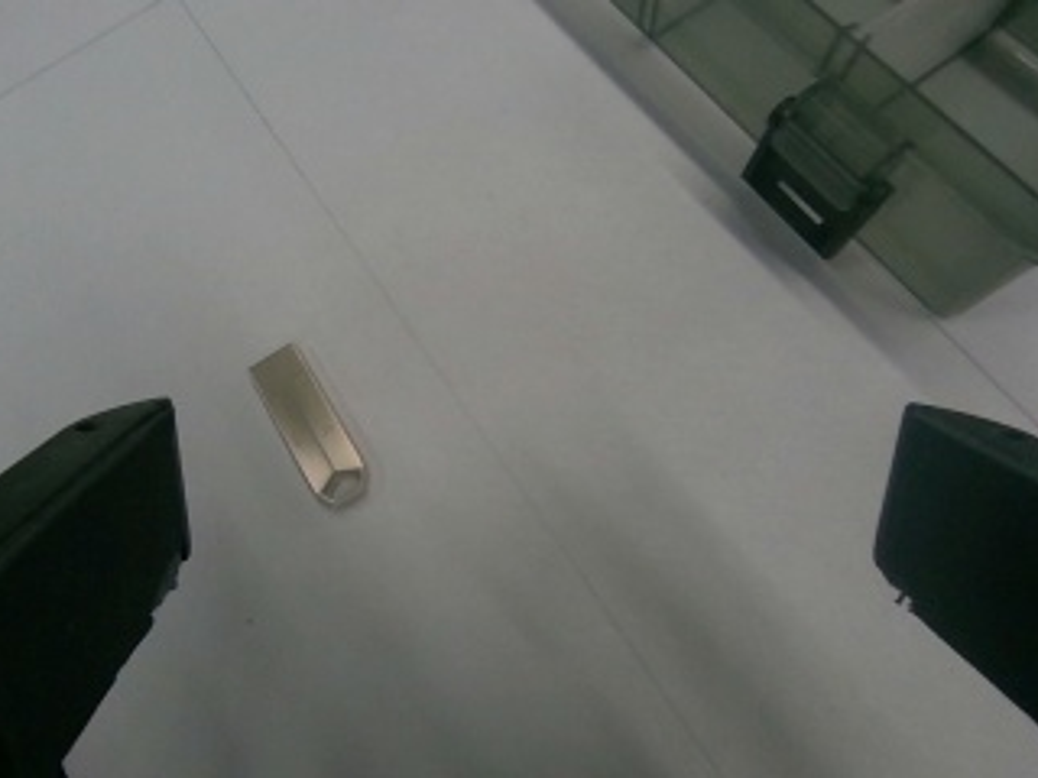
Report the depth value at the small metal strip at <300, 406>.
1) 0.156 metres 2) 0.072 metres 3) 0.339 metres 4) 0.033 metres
1
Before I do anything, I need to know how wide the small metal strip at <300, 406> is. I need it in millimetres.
12 millimetres.
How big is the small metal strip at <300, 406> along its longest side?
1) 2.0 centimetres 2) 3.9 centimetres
2
